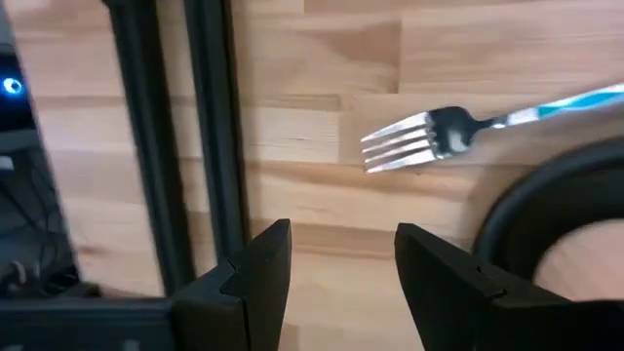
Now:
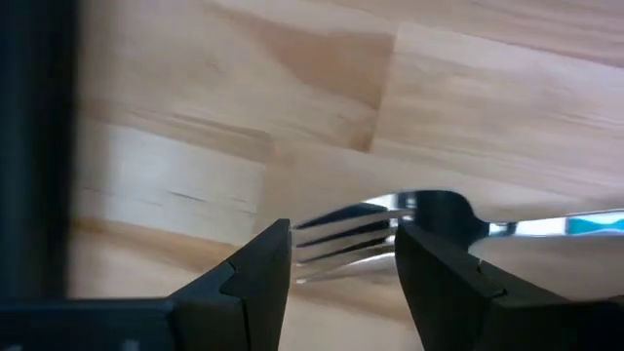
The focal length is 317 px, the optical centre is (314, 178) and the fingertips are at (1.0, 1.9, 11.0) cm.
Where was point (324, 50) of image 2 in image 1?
[360, 39]
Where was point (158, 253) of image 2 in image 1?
[290, 174]
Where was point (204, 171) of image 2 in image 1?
[307, 123]
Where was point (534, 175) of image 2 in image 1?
[511, 84]
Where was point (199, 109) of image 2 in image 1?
[298, 89]
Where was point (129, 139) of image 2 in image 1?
[264, 114]
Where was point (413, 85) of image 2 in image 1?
[418, 46]
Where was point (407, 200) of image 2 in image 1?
[425, 117]
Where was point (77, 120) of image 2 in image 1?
[239, 108]
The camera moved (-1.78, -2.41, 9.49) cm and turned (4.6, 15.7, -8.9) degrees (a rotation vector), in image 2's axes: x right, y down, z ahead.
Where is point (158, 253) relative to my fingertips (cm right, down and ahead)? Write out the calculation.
In image 1: (290, 174)
Lens distortion: small
Without the rotation = (290, 174) rotated by (-4.6, -15.7, 8.9) degrees = (198, 189)
Shift in y = 189 − 253 = -64 px
Pixels from centre = 189 − 178 = 11 px
Depth = (focal length × move down − pixels from centre × move ahead) ÷ shift = (317 × (-2.41) − 11 × 9.49) ÷ (-64) = (-763.97 − 104.39) ÷ (-64) = -868.36 ÷ (-64) = 13.6 cm
Right of the camera = (x − centre x) × depth ÷ focal length = (158 − 314) × 13.6 ÷ 317 = -6.7 cm
Down from the camera = (y − centre y) × depth ÷ focal length = (253 − 178) × 13.6 ÷ 317 = 3.2 cm
From the fingertips = (right, down, depth) − fingertips = (-6.7, 3.2, 13.6) − (1.0, 1.9, 11.0) = (-7.7, 1.3, 2.6) cm
Between the fingers? no
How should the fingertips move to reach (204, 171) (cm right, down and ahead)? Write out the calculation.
In image 1: (307, 123)
Lens distortion: small
Without the rotation = (307, 123) rotated by (-4.6, -15.7, 8.9) degrees = (225, 140)
Shift in y = 140 − 171 = -31 px
Pixels from centre = 140 − 178 = -38 px
Depth = (focal length × move down − pixels from centre × move ahead) ÷ shift = (317 × (-2.41) − (-38) × 9.49) ÷ (-31) = (-763.97 − (-360.62)) ÷ (-31) = -403.35 ÷ (-31) = 13.0 cm
Right of the camera = (x − centre x) × depth ÷ focal length = (204 − 314) × 13.0 ÷ 317 = -4.5 cm
Down from the camera = (y − centre y) × depth ÷ focal length = (171 − 178) × 13.0 ÷ 317 = -0.3 cm
From the fingertips = (right, down, depth) − fingertips = (-4.5, -0.3, 13.0) − (1.0, 1.9, 11.0) = (-5.5, -2.2, 2.0) cm
Between the fingers? no
